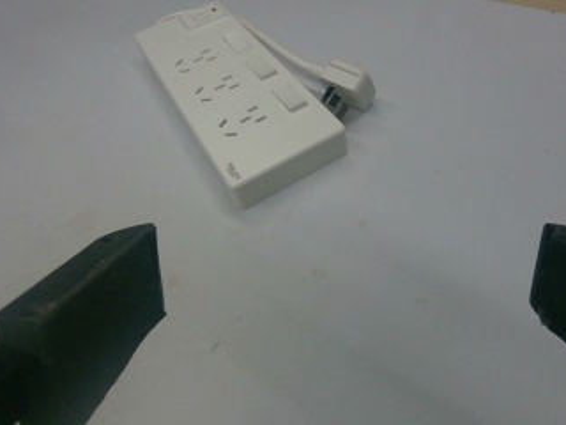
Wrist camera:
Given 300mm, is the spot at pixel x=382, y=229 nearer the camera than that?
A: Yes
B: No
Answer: A
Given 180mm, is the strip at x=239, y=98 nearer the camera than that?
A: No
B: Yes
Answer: A
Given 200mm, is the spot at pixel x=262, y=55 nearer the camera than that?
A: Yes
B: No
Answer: B
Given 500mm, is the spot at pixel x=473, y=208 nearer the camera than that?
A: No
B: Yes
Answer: B
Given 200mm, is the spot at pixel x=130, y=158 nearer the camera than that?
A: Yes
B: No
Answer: B
